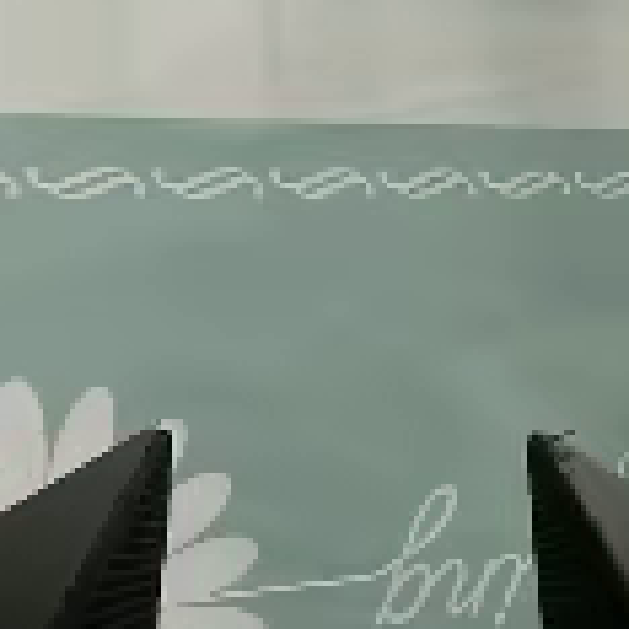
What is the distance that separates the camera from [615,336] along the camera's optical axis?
0.399 m

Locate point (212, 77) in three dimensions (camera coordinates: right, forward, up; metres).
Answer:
(-0.029, 0.364, 0.067)

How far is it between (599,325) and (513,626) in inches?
3.76

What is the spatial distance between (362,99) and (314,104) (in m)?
0.016

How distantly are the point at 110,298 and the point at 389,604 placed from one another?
4.49 inches

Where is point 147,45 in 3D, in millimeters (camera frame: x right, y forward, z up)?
(-46, 358, 75)

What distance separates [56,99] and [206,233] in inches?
2.12

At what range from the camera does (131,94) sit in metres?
0.355

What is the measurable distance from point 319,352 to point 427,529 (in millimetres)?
59

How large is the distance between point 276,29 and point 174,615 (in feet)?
0.546

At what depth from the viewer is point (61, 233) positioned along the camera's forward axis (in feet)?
1.124

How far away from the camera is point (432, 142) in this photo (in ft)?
1.268

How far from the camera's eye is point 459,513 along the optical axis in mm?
371

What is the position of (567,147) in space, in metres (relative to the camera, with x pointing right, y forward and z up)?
(0.080, 0.404, 0.053)

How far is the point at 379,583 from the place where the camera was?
35.9 centimetres

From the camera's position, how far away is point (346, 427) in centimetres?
36.3

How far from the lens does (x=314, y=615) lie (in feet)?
1.152

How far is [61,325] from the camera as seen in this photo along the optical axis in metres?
0.339
